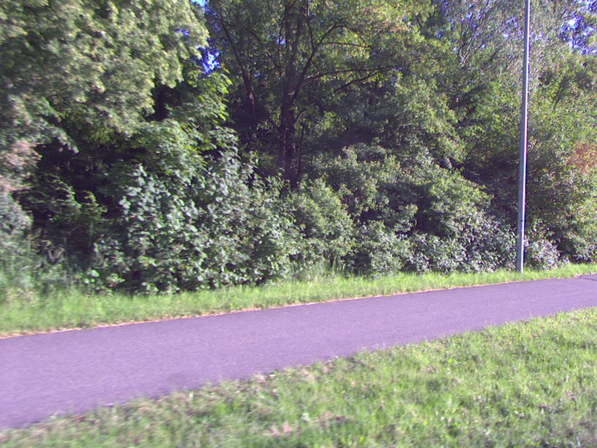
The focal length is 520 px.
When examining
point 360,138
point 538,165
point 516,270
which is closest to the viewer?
point 516,270

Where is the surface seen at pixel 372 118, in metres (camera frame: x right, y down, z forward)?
(2.25, -3.07, 15.72)

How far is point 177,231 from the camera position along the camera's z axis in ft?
30.3

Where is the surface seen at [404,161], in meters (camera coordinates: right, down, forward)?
(3.06, -1.73, 14.87)

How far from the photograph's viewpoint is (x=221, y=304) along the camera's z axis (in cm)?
823

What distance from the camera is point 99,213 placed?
11930mm

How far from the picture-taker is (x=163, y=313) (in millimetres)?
7524

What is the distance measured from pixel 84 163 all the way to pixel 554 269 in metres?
23.6

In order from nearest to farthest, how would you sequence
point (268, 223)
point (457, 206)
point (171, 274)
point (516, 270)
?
point (171, 274)
point (268, 223)
point (457, 206)
point (516, 270)

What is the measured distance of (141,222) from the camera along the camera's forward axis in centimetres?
901

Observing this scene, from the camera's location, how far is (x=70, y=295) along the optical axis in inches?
313

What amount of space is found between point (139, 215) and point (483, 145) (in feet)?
41.0

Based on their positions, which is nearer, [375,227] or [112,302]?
[112,302]

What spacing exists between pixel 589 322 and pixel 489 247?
20.8 feet

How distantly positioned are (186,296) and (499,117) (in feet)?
43.9

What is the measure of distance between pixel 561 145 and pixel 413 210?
6.12 meters

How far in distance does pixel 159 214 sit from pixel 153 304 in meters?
1.54

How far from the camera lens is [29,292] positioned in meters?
7.81

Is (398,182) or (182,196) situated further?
(398,182)

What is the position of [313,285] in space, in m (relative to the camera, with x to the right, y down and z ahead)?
(0.30, 1.13, 10.05)

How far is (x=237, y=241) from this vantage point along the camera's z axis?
954 centimetres

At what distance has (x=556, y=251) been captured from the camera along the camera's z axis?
51.5ft

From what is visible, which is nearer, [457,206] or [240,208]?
[240,208]
